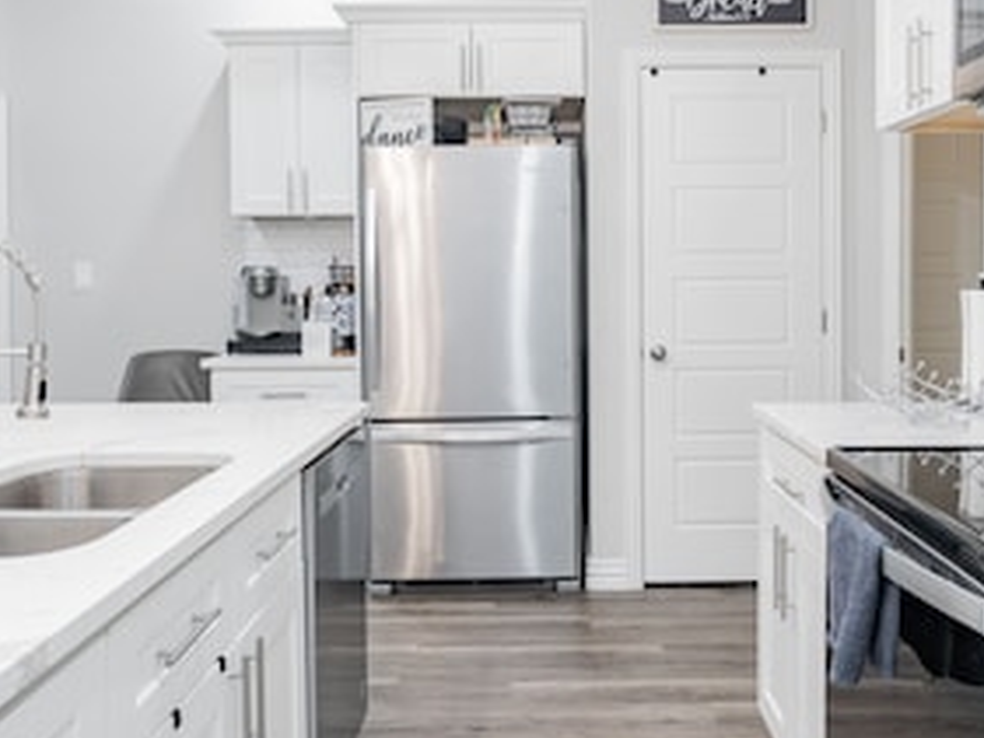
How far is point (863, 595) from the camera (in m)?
1.564
